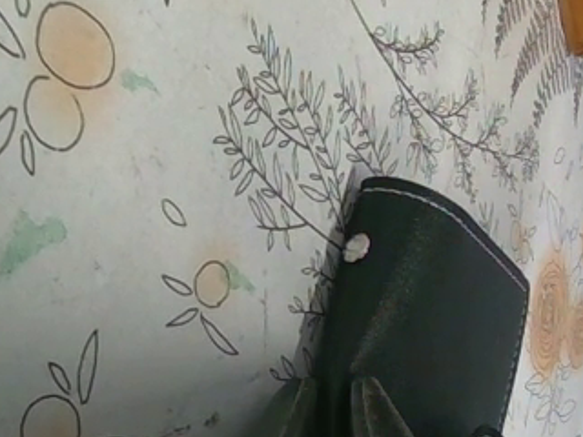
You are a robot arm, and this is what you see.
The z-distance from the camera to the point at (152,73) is 11.9 cm.
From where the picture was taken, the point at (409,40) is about 18.2 cm away.
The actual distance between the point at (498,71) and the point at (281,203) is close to 10.9 cm.
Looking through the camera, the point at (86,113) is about 10.9 cm away.
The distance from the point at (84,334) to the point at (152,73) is 3.9 cm.
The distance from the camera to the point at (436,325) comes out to 16.5 cm.
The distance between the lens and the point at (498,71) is 22.6 cm.
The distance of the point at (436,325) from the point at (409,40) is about 6.6 cm.
